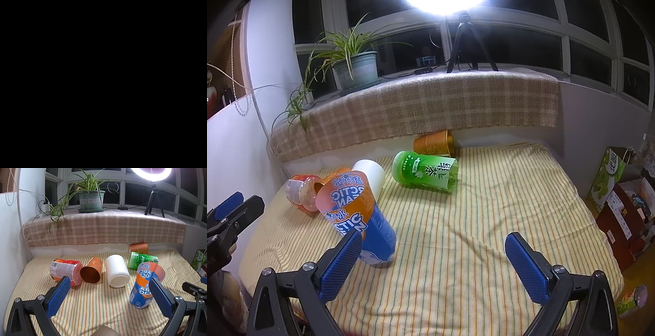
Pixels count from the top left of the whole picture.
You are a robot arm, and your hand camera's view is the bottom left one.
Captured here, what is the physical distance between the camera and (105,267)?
33.0 cm

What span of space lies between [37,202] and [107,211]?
19.42 inches

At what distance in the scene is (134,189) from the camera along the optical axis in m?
0.963

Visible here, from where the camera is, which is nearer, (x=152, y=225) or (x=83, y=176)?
(x=152, y=225)

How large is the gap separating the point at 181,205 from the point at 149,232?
1.350 meters

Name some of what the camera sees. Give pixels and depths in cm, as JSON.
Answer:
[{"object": "striped bed", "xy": [93, 307], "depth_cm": 23.7}, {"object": "blue-and-orange cup", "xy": [145, 287], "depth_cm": 17.9}]

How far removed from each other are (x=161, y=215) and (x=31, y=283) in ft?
2.430

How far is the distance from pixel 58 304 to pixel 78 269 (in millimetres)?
233

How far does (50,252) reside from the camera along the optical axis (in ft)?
1.522

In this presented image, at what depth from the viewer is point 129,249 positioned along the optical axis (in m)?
0.459

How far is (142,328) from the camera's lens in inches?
6.65

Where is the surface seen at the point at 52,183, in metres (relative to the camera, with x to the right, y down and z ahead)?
(-0.542, -0.700, 0.692)

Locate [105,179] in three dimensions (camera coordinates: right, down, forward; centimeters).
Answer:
(0.6, -84.1, 87.8)

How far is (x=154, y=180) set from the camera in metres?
0.370

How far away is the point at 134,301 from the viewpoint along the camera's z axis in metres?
0.214

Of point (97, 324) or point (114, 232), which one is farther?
point (114, 232)

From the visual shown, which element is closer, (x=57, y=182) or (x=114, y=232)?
(x=114, y=232)

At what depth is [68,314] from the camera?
21.2 centimetres
